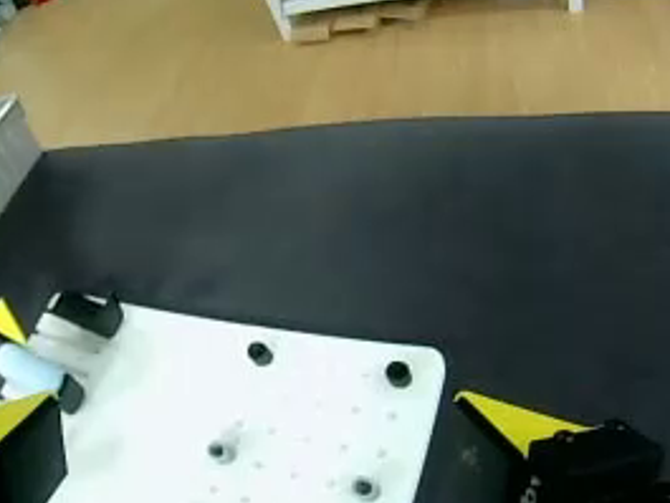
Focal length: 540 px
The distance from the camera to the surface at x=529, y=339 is 0.267 m.
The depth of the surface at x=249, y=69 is 1.970 m.
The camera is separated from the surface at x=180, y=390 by 0.302 m.
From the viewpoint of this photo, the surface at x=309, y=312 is 0.319 m away.
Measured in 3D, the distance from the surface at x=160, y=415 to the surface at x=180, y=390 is 0.020 m.
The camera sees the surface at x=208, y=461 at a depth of 0.270 m.
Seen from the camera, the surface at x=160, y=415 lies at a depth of 0.295 m.
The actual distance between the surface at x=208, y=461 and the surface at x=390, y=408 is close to 0.102 m.
